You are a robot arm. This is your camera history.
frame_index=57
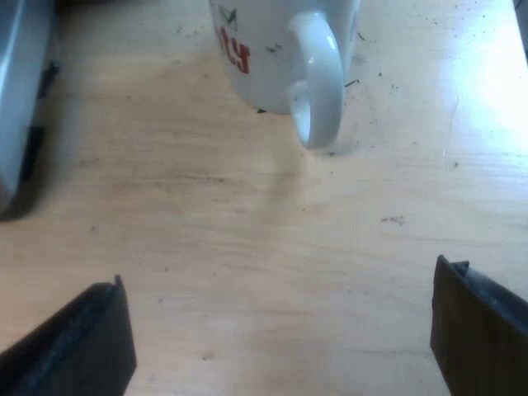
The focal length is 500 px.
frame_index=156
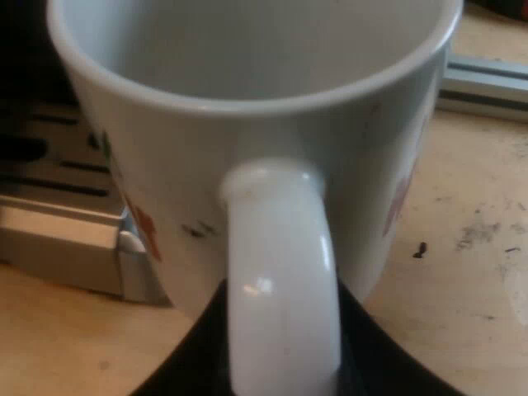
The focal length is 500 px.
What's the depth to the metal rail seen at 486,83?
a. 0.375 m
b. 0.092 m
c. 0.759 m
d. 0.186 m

a.

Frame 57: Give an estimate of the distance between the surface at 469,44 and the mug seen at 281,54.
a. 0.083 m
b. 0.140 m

b.

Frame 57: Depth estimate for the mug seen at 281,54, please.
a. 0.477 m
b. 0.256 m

b.

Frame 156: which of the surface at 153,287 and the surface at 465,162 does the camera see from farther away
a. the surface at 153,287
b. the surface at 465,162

b.

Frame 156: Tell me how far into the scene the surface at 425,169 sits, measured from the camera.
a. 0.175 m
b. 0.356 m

b.

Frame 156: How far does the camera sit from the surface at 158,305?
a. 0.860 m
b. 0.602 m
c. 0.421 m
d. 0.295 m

d.

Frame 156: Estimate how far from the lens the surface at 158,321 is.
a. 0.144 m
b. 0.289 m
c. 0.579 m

b.

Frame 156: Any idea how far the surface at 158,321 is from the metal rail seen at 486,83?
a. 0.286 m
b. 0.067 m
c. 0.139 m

a.

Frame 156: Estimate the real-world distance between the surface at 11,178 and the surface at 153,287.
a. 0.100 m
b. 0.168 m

a.

